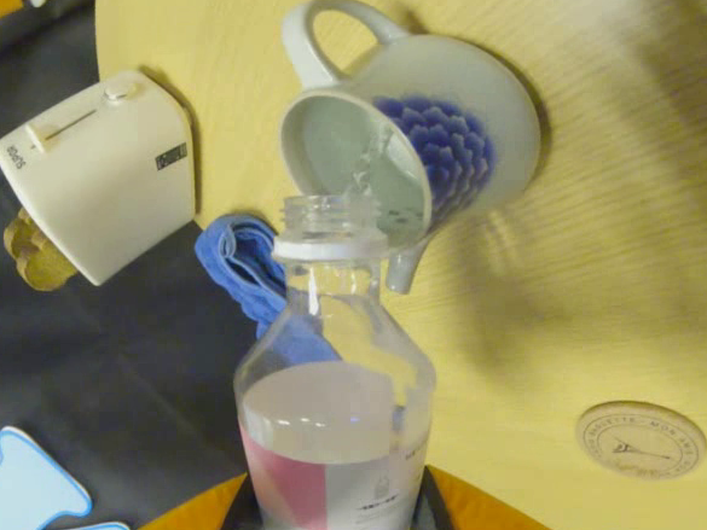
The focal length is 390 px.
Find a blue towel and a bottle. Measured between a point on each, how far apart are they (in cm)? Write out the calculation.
Blue towel: at (242, 267), depth ≈ 37.5 cm
Bottle: at (334, 376), depth ≈ 9.4 cm
Gap across the image ≈ 11.1 cm
Depth gap = 37.5 - 9.4 = 28.1 cm
Straight-line distance = sqrt(gap across the image^2 + depth gap^2) = sqrt(11.1^2 + 28.1^2) = 30.2 cm
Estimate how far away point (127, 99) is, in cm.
24.2
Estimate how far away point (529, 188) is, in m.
0.15
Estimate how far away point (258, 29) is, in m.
0.17
